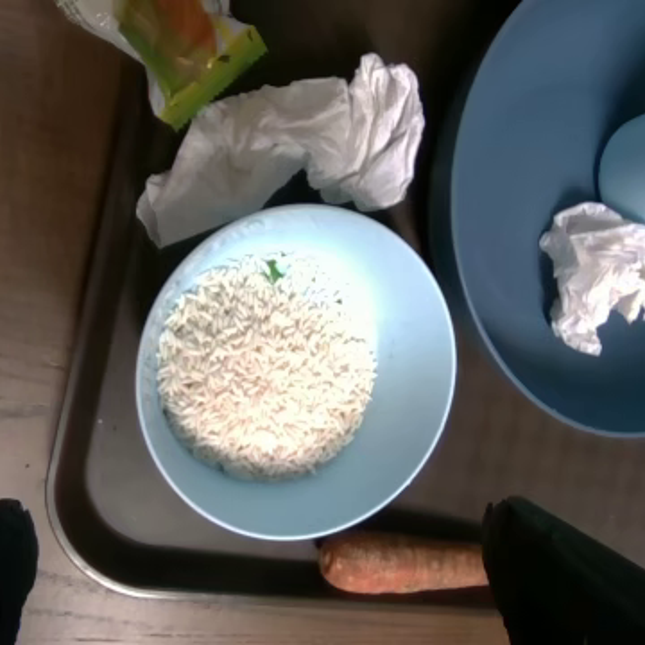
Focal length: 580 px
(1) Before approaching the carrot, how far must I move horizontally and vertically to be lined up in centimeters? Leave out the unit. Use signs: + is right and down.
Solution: [5.0, 12.8]
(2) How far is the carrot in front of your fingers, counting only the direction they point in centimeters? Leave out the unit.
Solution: 10.6
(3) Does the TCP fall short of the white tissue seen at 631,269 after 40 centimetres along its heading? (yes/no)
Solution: No.
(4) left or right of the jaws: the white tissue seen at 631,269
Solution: right
